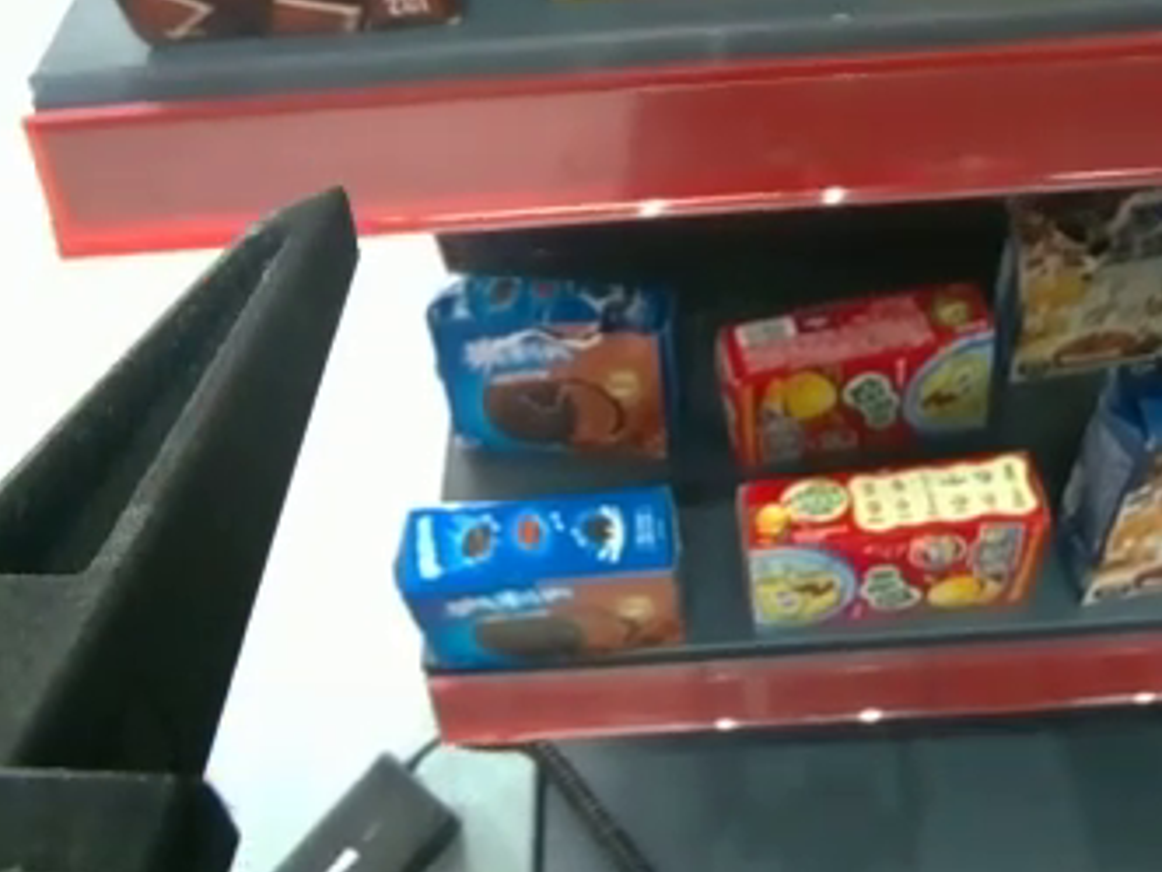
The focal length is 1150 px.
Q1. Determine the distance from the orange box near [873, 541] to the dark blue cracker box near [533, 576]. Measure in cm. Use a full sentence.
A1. From the orange box near [873, 541] to the dark blue cracker box near [533, 576] it is 15.7 cm.

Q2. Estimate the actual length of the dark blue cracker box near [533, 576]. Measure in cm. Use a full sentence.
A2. Physically, the dark blue cracker box near [533, 576] is about 12.5 cm in length.

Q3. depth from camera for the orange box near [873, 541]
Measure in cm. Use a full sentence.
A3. The orange box near [873, 541] has a depth from the camera of 53.1 cm.

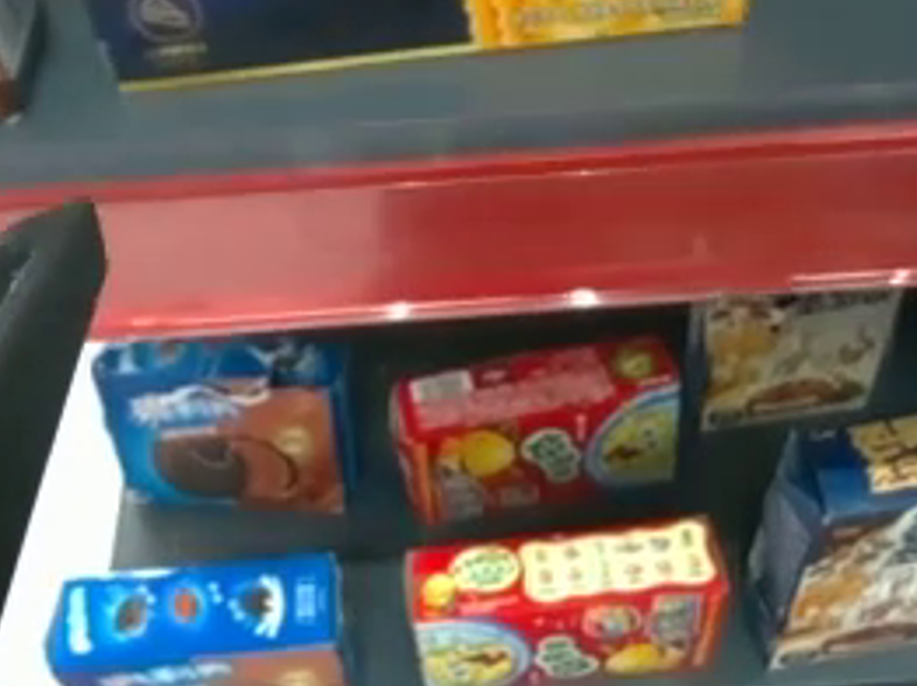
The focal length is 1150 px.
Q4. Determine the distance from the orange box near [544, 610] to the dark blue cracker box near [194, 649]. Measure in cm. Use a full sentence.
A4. From the orange box near [544, 610] to the dark blue cracker box near [194, 649] it is 15.4 cm.

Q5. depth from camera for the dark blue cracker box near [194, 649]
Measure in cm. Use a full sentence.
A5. The dark blue cracker box near [194, 649] has a depth from the camera of 49.8 cm.

